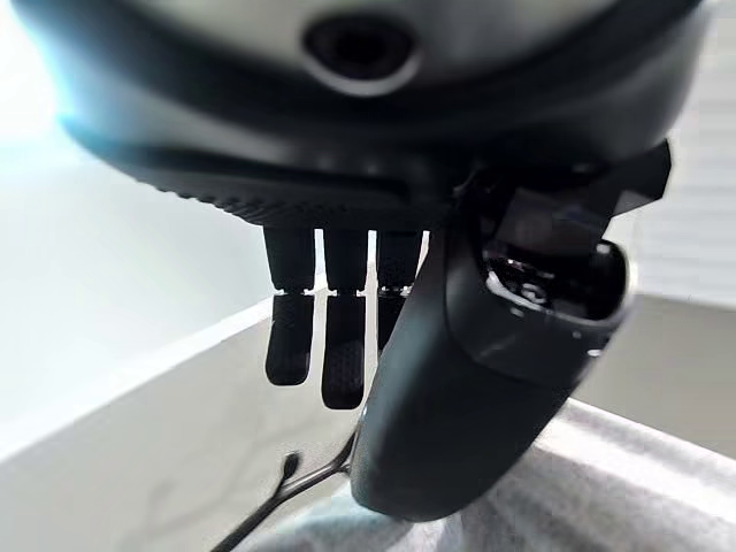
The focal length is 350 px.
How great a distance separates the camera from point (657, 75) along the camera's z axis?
0.046 metres

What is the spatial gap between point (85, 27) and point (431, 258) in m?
0.059

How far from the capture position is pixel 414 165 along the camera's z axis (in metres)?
0.060

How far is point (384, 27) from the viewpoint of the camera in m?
0.047

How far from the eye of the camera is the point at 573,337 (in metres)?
0.060

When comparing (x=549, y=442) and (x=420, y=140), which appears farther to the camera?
(x=549, y=442)

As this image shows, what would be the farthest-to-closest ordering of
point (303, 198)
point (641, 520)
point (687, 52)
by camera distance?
point (641, 520) > point (303, 198) > point (687, 52)

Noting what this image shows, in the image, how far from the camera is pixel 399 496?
0.291ft

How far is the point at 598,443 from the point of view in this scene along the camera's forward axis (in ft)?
0.379

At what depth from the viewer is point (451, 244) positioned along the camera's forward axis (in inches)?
2.55

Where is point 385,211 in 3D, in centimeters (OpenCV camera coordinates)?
(0.0, -1.7, 7.8)

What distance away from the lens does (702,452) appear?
11.0 centimetres

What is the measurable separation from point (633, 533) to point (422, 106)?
0.409 feet

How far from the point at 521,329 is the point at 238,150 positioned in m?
0.056

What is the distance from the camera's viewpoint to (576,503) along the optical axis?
10.5cm

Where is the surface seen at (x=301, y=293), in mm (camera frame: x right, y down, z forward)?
(-33, 2, 141)

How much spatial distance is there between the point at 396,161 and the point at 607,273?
4.4 centimetres

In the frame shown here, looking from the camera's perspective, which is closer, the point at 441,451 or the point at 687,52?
the point at 687,52

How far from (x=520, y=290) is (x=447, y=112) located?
0.031m

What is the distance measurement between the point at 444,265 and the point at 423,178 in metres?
0.016

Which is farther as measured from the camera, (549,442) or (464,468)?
(549,442)

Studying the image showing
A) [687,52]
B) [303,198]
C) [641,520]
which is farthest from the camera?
[641,520]

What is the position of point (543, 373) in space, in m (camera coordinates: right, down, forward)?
(0.030, 0.016, 0.065)
